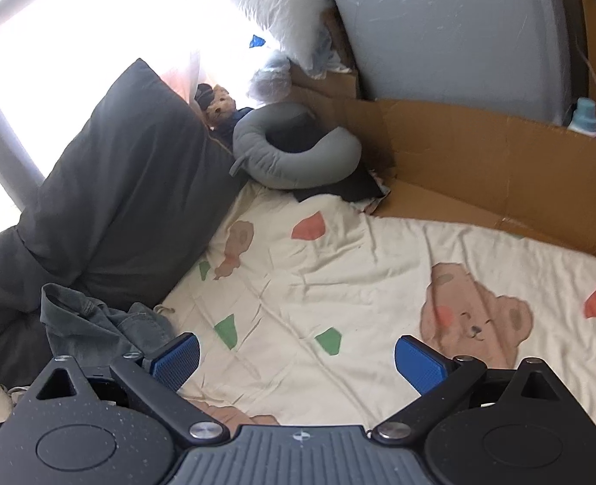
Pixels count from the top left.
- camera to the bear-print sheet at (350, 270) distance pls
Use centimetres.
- I'd estimate 56.6 cm.
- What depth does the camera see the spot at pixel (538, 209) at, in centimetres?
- Close to 46.2 cm.
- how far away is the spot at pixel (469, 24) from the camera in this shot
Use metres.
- It's roughly 0.381 m from the lens.
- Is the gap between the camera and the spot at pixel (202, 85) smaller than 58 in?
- yes
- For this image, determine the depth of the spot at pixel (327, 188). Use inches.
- Estimated at 26.9 in.
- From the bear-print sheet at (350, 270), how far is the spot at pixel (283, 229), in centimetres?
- I'd say 16.7 cm.
